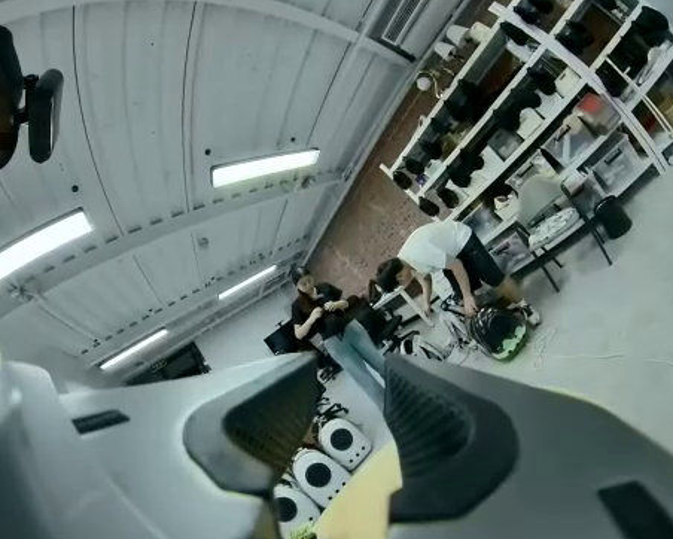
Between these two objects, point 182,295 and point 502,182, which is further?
point 182,295

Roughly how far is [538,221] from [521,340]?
3.535ft

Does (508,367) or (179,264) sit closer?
(508,367)

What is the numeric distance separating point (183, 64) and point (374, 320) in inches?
142.84

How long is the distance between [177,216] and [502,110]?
3.281 metres

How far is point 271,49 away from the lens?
1260 mm

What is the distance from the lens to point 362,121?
2862mm

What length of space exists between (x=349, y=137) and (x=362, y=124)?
287 millimetres

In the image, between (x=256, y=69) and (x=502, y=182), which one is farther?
(x=502, y=182)

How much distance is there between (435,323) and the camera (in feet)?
9.653

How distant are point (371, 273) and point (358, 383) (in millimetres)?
2498

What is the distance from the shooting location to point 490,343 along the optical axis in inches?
51.32

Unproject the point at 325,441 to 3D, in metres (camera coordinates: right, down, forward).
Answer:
(-0.099, 1.343, 1.562)

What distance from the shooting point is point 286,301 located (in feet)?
17.278

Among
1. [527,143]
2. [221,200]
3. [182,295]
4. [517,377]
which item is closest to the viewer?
[517,377]

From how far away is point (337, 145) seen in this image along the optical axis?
2981mm

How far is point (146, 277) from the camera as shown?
2.443m

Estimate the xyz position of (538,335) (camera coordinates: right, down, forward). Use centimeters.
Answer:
(132.4, 48.1, 116.9)

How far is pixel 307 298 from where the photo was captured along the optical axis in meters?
1.964

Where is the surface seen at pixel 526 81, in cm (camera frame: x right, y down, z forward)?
(152.1, -147.2, 107.5)

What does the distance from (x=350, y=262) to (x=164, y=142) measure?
351.6 cm

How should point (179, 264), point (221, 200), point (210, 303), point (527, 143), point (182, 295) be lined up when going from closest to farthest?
point (527, 143) < point (221, 200) < point (179, 264) < point (182, 295) < point (210, 303)

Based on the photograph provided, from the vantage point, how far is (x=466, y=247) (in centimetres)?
144.4
